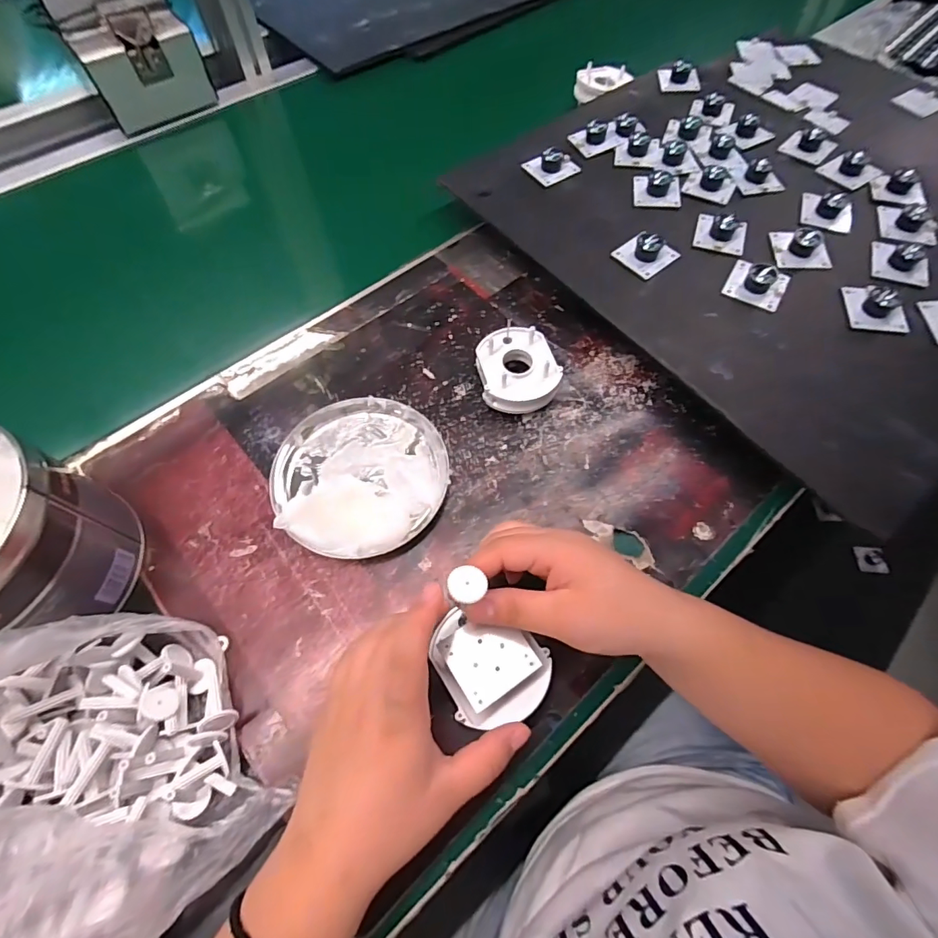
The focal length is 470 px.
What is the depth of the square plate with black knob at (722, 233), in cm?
42.2
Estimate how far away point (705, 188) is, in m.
0.446
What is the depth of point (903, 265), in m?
0.391
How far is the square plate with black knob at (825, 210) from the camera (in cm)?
42.9
